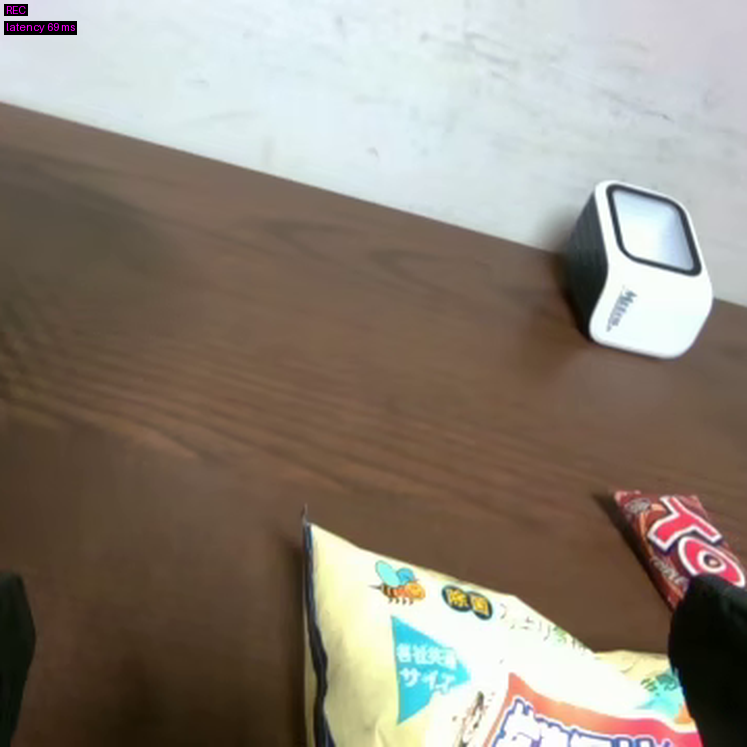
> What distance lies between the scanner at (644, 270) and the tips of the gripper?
0.444 m
